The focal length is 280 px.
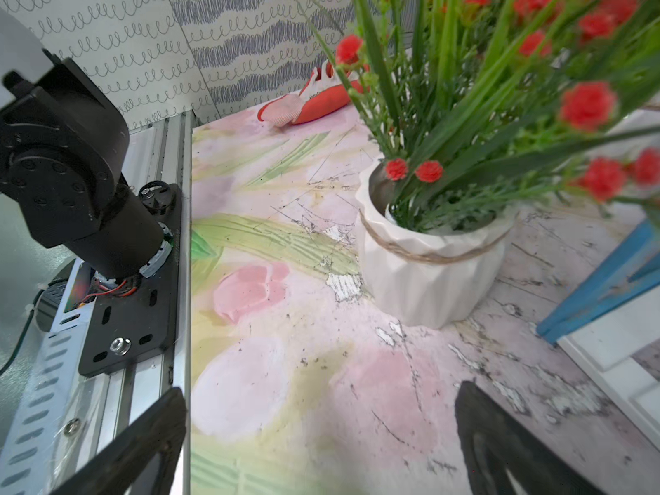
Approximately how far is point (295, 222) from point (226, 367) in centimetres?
12.9

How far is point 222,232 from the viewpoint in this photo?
26.8cm

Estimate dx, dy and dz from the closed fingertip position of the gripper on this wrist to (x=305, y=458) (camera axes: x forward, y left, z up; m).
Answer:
(0.058, 0.010, -0.059)

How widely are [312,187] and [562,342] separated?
222mm

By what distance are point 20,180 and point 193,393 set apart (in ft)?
0.512

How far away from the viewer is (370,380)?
0.173m

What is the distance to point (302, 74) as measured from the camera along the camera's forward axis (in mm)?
481

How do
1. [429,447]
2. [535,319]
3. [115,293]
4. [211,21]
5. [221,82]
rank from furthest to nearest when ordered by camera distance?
[221,82] > [211,21] > [115,293] > [535,319] > [429,447]

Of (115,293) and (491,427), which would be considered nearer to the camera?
(491,427)

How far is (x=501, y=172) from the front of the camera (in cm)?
8.9

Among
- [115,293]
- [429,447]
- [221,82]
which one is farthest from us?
[221,82]

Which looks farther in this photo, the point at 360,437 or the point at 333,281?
the point at 333,281

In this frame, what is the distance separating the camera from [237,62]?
16.88 inches

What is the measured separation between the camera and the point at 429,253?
13.3 centimetres

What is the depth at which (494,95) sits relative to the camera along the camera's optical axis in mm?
89

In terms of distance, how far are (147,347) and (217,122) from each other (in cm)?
32.9

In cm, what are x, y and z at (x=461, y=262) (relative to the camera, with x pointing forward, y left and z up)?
(13.6, -6.2, -0.6)

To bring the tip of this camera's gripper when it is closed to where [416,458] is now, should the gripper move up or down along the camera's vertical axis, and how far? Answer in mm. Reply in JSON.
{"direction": "down", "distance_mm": 53}

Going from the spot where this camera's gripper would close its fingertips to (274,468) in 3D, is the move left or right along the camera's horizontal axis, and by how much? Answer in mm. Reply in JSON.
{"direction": "left", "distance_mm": 27}

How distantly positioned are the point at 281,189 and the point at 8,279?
0.933 ft

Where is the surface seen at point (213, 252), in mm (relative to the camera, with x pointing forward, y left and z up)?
(253, 109, -4)

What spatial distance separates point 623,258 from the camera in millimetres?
124

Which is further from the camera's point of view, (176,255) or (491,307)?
(176,255)

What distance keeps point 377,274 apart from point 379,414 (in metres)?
0.074

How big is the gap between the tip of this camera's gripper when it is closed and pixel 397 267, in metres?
0.076

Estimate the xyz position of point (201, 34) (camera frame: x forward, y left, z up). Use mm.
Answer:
(388, 187, 288)

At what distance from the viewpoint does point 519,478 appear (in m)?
0.069
